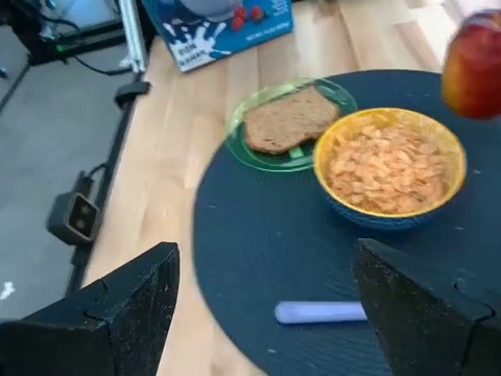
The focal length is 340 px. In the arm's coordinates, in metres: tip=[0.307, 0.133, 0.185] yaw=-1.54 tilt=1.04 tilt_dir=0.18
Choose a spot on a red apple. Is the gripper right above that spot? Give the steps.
Red apple: pixel (497, 61)
Spot straight below the gripper: (315, 364)
Gap right in the image: about 0.179 m
Gap up in the image: about 0.195 m
Image right, in the arm's axes = (cos(yaw), sin(yaw)) = (cos(-1.54), sin(-1.54)) = (0.031, -1.000)
Image up, in the arm's axes = (-sin(yaw), cos(yaw)) = (1.000, 0.031)
Move = gap right * image right + gap up * image up = 0.179 * (0.031, -1.000) + 0.195 * (1.000, 0.031) = (0.201, -0.173) m
New position = tip + move = (0.307, 0.133) + (0.201, -0.173) = (0.508, -0.040) m
Length of the move = sqrt(0.201^2 + (-0.173)^2) = 0.265 m
Lined up (within 0.02 m)? 0.265 >= 0.02, so no
